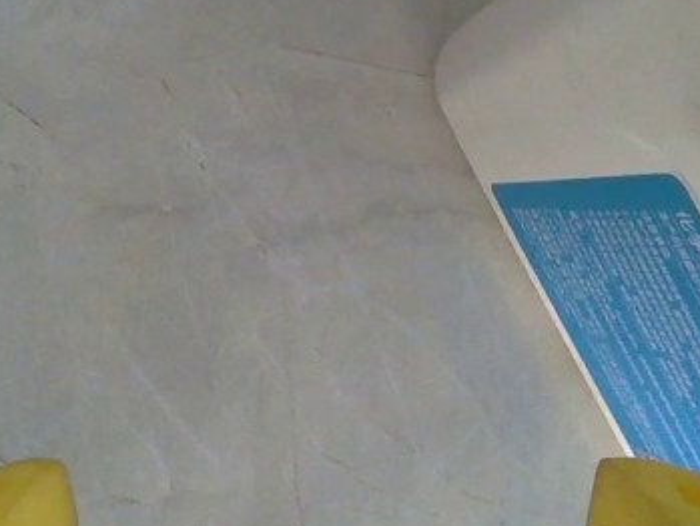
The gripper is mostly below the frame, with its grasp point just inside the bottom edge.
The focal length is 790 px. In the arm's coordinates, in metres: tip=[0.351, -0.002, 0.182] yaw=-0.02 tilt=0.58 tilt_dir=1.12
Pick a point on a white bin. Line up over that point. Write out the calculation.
White bin: pixel (618, 101)
Spot straight below the gripper: (192, 350)
Error right in the picture ≈ 0.072 m
Error up in the picture ≈ 0.059 m
Picture right, in the arm's axes = (cos(yaw), sin(yaw)) = (cos(-0.02), sin(-0.02)) = (1.000, -0.020)
Picture up, in the arm's axes = (-sin(yaw), cos(yaw)) = (0.020, 1.000)
Move = error right × picture right + error up × picture up = 0.072 × (1.000, -0.020) + 0.059 × (0.020, 1.000) = (0.073, 0.058) m
Target = tip + move = (0.351, -0.002) + (0.073, 0.058) = (0.424, 0.056) m
Length of the move = √(0.073² + 0.058²) = 0.093 m
Lined up before the move (within 0.02 m)? 0.093 ≥ 0.02, so no
